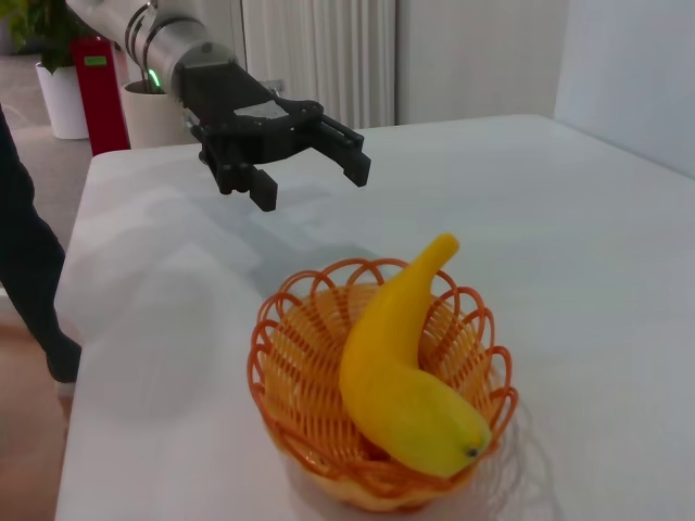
sensor-to-dark trouser leg at pixel (27,272) distance: 1.38 m
camera depth of the potted plant at pixel (33,22): 3.02 m
point (124,127) depth estimate: 3.09 m
the dark trouser leg at pixel (27,272) to the potted plant at pixel (33,22) straight line: 2.13 m
